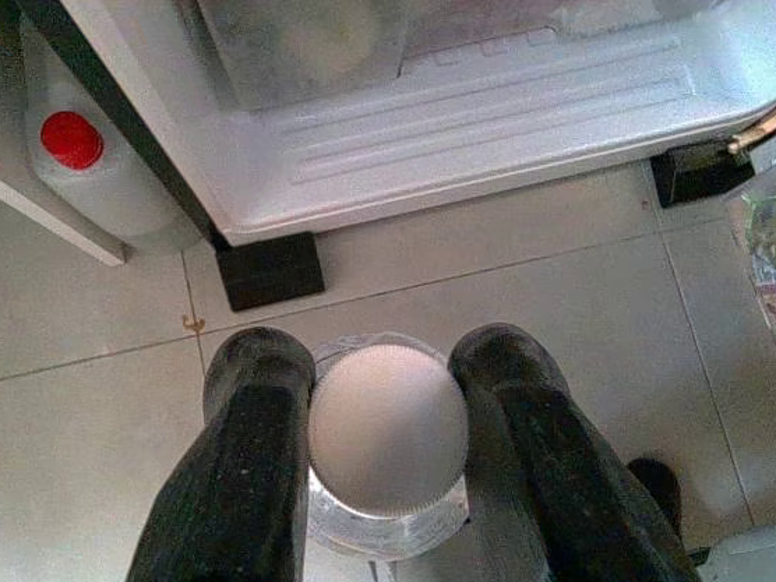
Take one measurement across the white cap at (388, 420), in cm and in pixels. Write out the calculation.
Physical size ≈ 2.6 cm
Opposite edges: (388, 345), (388, 515)
Apparent size = 515 − 345 = 170 px
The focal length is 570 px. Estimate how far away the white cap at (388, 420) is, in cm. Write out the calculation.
Distance = focal length × physical size / apparent size = 570 × 2.6 / 170 = 8.7 cm
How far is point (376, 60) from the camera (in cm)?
54.0
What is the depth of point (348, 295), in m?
0.677
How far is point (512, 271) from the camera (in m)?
0.678
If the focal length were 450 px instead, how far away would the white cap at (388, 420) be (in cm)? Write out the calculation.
Distance = focal length × physical size / apparent size = 450 × 2.6 / 170 = 6.9 cm
